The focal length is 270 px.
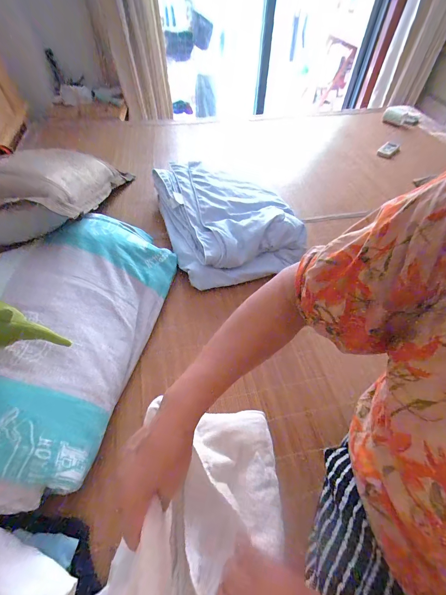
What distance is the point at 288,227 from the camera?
710mm

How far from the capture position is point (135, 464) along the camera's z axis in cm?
46.8

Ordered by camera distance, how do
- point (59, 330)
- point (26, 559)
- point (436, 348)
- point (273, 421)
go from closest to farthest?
point (436, 348)
point (26, 559)
point (59, 330)
point (273, 421)

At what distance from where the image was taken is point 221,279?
699mm

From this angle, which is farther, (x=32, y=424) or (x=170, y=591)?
(x=32, y=424)

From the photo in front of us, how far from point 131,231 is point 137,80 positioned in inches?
50.26

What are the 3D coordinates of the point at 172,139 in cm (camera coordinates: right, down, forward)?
(-27.0, -85.1, 147.1)

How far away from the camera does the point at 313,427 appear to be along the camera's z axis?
517 mm

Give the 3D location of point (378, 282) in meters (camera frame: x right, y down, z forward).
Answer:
(0.134, -0.013, 0.236)

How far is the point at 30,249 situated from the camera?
52.6 cm

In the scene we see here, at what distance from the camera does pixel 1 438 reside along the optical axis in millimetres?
360

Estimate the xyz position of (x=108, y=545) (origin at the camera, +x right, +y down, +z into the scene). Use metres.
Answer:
(-0.163, 0.352, 0.386)

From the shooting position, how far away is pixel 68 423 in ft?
1.34

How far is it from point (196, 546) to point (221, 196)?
728 millimetres

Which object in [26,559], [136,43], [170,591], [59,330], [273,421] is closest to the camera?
[170,591]

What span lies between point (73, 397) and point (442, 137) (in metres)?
1.96

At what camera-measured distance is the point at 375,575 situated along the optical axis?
29.3 centimetres

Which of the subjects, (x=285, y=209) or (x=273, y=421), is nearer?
(x=273, y=421)

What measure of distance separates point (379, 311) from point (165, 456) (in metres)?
0.43

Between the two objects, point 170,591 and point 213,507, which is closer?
point 170,591

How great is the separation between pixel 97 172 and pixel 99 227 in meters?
0.40

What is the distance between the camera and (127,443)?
0.48 metres

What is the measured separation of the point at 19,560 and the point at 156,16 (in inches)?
74.76
